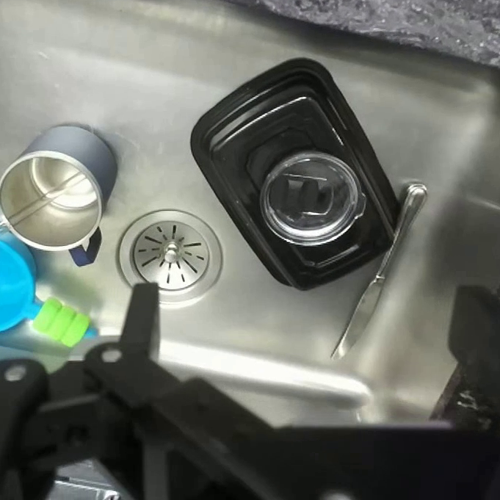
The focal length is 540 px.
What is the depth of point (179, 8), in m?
0.480
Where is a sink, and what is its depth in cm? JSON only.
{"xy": [151, 81], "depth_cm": 51.6}
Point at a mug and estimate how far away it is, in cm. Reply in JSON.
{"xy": [91, 154], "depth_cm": 49.5}
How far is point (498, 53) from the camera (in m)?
0.359
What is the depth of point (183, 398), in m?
0.093
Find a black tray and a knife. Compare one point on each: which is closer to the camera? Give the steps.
Black tray: pixel (239, 137), depth ≈ 49.2 cm
Knife: pixel (390, 254), depth ≈ 57.0 cm
Depths: 49.2 < 57.0
Closer to the camera: black tray
